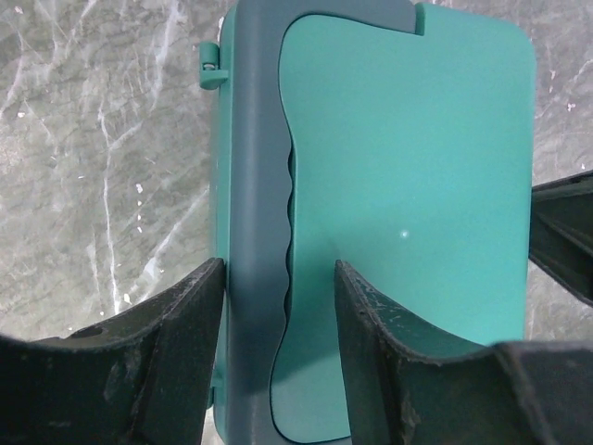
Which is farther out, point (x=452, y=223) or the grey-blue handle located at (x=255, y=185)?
Point (x=452, y=223) is more distant.

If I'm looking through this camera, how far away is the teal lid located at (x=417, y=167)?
It's roughly 0.158 m from the lens.

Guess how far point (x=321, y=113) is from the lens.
I'd say 0.144 m.

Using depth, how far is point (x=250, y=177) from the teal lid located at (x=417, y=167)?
Best guess: 0.074 m.

